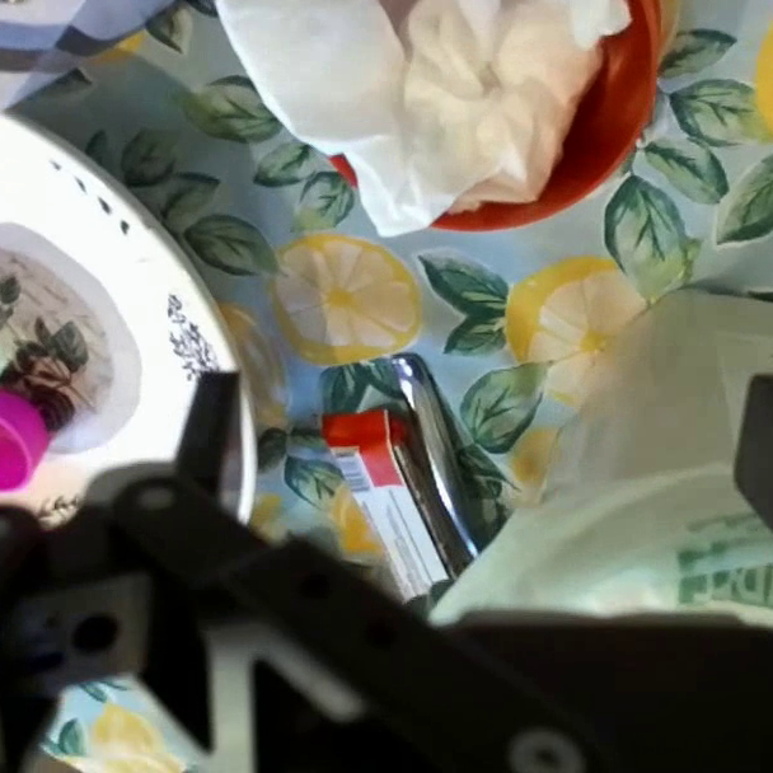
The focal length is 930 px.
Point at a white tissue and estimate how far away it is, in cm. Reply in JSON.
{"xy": [420, 50], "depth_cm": 33.2}
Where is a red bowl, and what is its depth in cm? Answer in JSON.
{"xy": [612, 132], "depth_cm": 32.0}
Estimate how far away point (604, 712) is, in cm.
8.6
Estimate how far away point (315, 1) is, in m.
0.302
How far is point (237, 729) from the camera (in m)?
0.099
